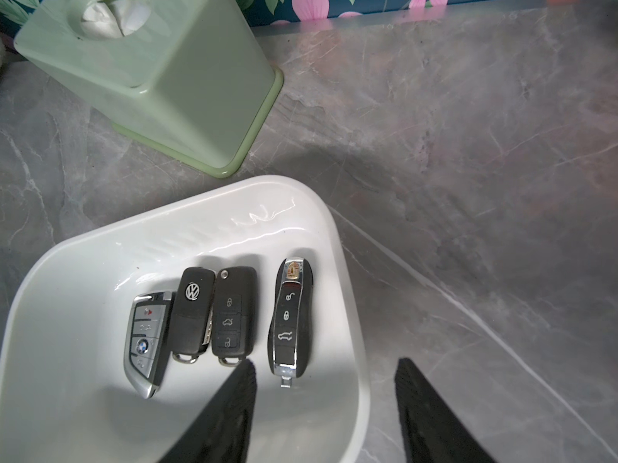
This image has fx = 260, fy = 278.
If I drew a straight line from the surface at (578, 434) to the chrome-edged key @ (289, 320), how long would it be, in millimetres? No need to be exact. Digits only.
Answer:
184
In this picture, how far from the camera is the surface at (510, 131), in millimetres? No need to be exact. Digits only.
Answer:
201
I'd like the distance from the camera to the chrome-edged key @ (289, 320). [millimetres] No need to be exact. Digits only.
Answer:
188
